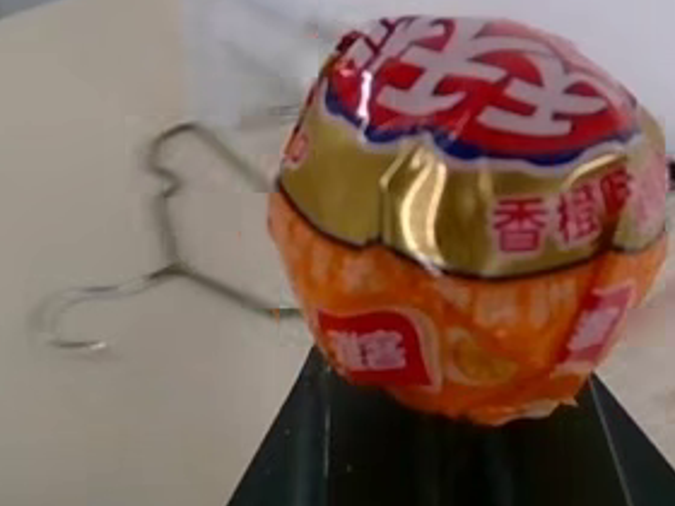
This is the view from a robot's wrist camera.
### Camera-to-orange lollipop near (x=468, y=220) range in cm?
Around 6.1 centimeters.

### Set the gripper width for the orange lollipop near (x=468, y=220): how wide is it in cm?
Probably around 2.8 centimeters.

